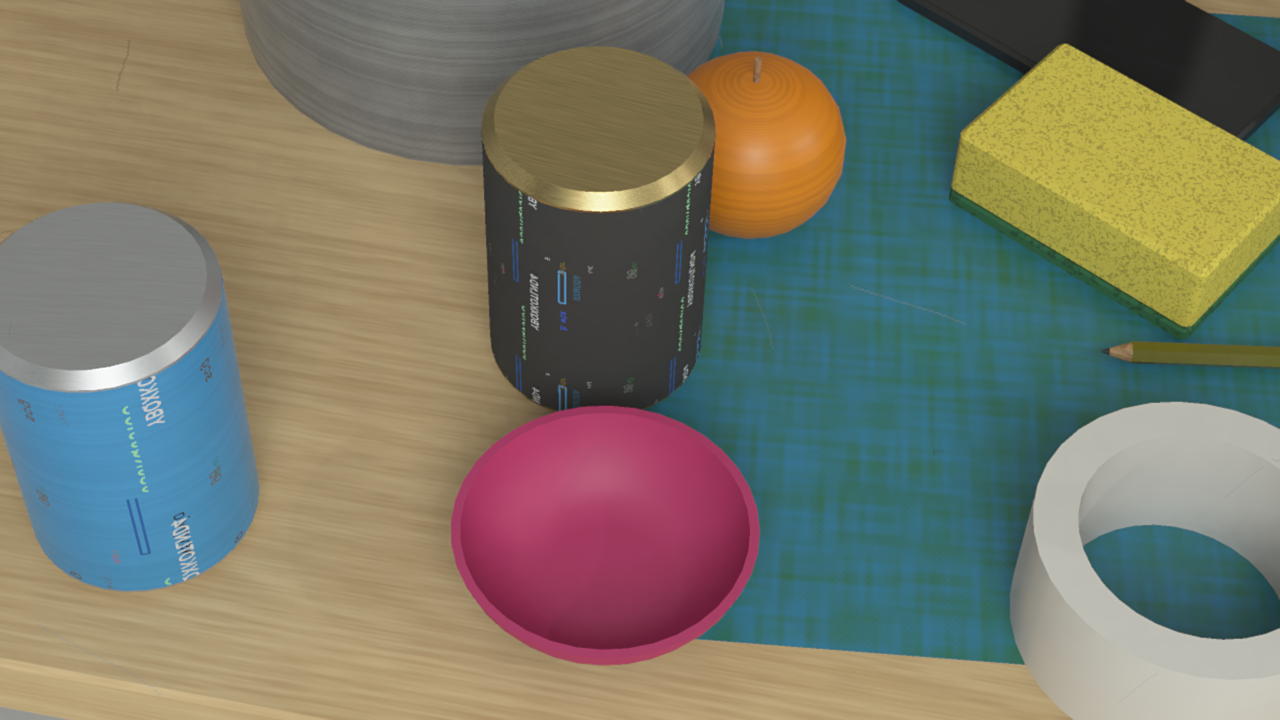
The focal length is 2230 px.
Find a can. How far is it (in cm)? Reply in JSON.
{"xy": [597, 227], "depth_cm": 68.6}
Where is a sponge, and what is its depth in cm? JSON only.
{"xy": [1120, 189], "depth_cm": 78.9}
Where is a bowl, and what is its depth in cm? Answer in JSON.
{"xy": [605, 534], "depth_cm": 72.8}
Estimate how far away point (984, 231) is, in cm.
82.5
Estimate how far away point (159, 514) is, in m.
0.682
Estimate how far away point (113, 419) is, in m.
0.643
